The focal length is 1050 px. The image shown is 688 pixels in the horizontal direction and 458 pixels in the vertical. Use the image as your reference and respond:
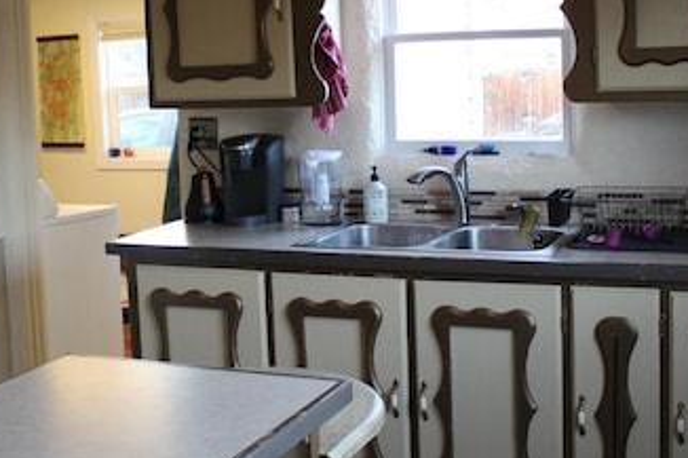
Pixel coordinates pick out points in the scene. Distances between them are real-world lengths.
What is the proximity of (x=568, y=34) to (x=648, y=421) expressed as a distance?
1.32m

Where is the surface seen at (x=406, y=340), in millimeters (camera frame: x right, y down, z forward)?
(187, 335, 3223)

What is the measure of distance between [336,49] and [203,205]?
0.78m

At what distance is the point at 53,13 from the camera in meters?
7.40

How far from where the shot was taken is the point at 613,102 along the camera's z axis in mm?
3208

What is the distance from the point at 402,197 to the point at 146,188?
383 centimetres

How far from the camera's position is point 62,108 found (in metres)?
7.52

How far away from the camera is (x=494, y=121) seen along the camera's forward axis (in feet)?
12.2

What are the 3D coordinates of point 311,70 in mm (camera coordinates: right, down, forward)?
(-111, -535, 3519)

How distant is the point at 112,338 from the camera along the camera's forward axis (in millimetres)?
4984

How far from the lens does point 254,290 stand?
3.40 meters

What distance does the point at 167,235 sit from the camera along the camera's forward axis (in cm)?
369

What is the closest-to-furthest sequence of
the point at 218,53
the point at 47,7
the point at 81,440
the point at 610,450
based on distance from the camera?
the point at 81,440
the point at 610,450
the point at 218,53
the point at 47,7

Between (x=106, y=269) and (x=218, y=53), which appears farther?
(x=106, y=269)

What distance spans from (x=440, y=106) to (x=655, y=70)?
918 millimetres

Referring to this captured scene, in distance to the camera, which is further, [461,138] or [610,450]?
[461,138]

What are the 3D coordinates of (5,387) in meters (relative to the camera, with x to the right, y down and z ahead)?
(-0.59, 0.27, 1.83)

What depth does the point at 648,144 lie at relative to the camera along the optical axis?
3.44 m

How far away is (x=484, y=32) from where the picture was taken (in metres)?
3.68

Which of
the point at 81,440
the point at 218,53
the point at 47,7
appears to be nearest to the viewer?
the point at 81,440

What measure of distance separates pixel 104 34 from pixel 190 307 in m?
4.29

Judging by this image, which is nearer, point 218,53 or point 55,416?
point 55,416

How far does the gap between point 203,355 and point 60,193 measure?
4500 millimetres
